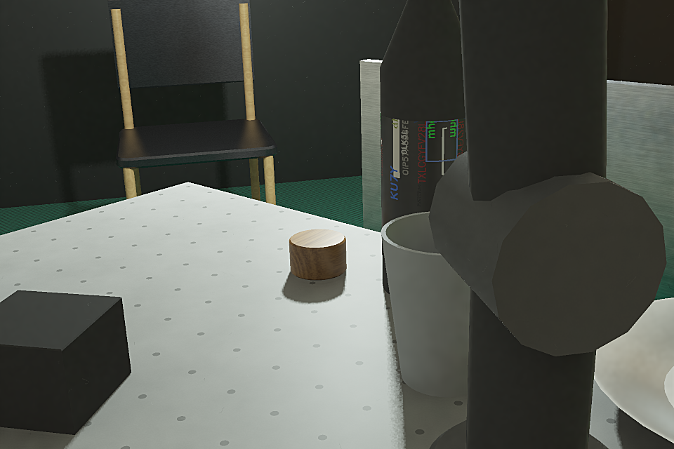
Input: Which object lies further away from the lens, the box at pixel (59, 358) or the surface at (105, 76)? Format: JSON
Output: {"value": "surface at (105, 76)"}
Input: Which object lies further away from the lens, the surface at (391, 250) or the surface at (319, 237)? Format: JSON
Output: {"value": "surface at (319, 237)"}
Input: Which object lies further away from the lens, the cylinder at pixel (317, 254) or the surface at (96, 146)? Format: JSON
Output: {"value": "surface at (96, 146)"}
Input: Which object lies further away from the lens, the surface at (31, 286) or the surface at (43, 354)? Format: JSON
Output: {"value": "surface at (31, 286)"}
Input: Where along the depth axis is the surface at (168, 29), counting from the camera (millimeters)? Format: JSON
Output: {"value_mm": 2434}
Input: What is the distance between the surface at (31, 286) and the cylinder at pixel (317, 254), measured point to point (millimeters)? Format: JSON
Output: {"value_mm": 256}
